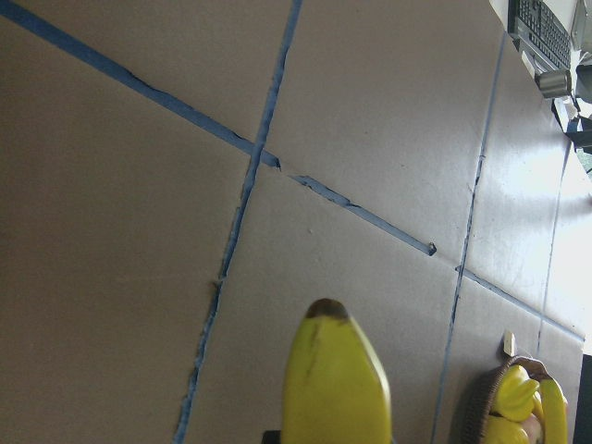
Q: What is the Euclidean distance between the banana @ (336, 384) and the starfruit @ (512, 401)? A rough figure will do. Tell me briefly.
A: About 60 centimeters, straight-line.
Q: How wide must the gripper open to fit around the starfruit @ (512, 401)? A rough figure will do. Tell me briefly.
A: Approximately 5 centimeters.
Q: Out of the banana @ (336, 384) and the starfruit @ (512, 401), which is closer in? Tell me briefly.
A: The banana is closer.
